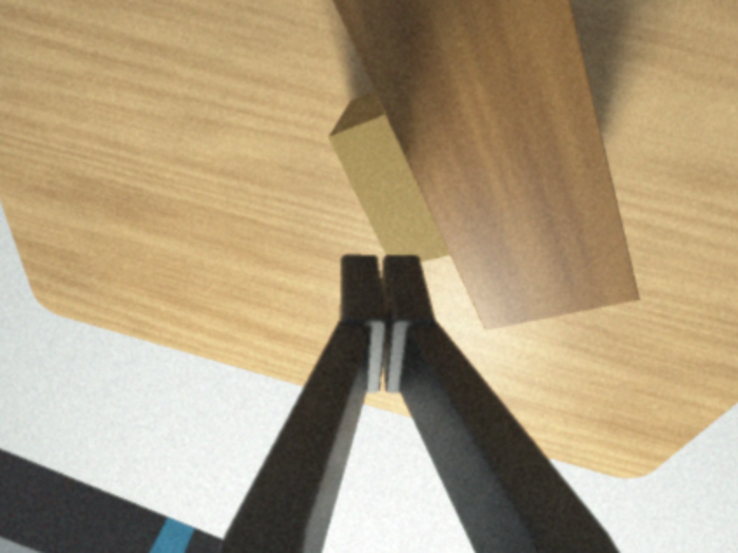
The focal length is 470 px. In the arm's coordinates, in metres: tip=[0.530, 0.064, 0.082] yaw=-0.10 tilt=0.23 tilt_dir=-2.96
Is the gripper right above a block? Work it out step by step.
Block: at (384, 182)
Going straight down, the gripper lands at: (402, 187)
Offset right in the picture ≈ -0.005 m
Offset up in the picture ≈ 0.001 m
Picture right, in the arm's axes = (cos(yaw), sin(yaw)) = (cos(-0.10), sin(-0.10)) = (0.995, -0.100)
Picture up, in the arm's axes = (-sin(yaw), cos(yaw)) = (0.100, 0.995)
Move = offset right × picture right + offset up × picture up = -0.005 × (0.995, -0.100) + 0.001 × (0.100, 0.995) = (-0.005, 0.001) m
Target = tip + move = (0.530, 0.064) + (-0.005, 0.001) = (0.525, 0.065) m
Distance to move = √((-0.005)² + 0.001²) = 0.005 m
Lined up (within 0.02 m)? 0.005 < 0.02, so yes
